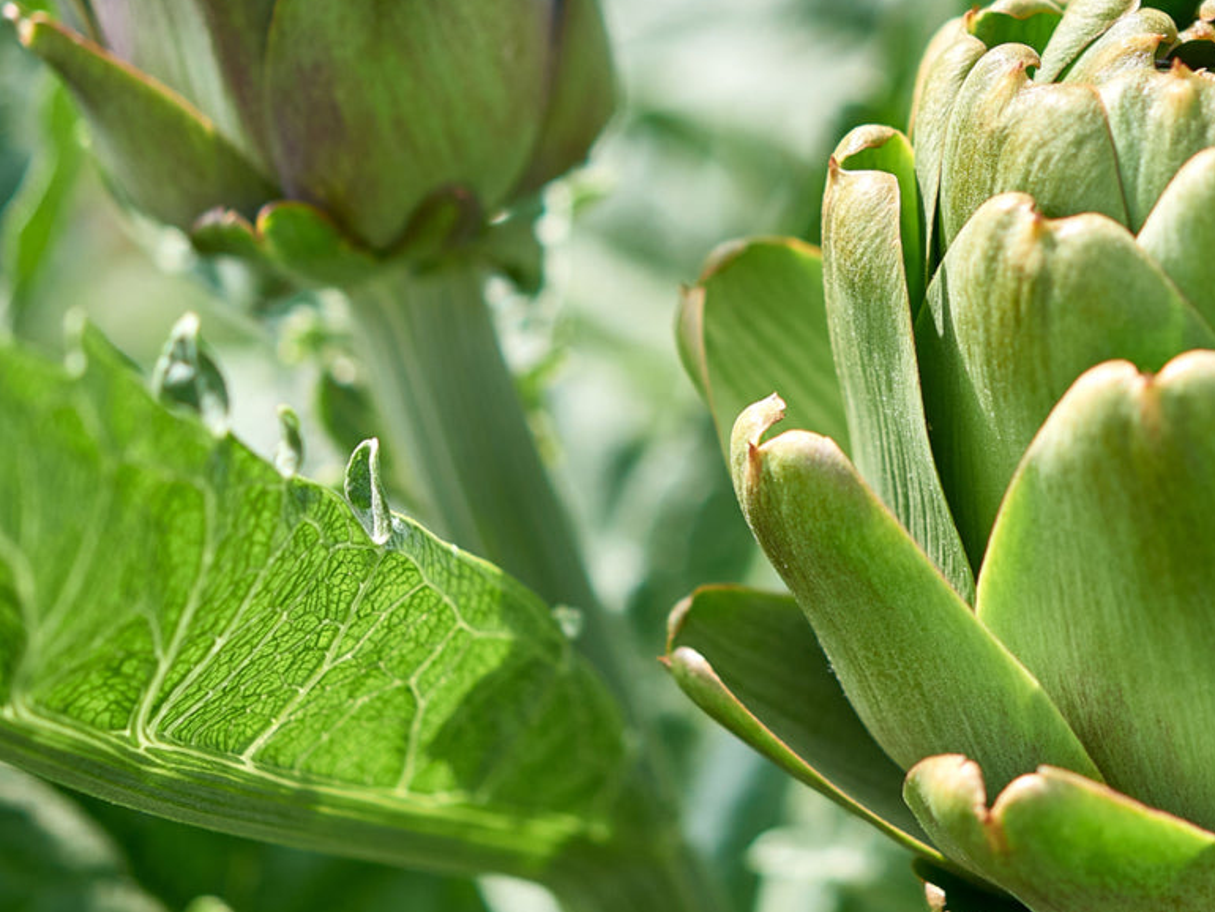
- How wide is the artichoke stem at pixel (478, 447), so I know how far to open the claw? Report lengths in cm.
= 1.8
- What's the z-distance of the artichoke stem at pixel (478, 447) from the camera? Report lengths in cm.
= 42.3
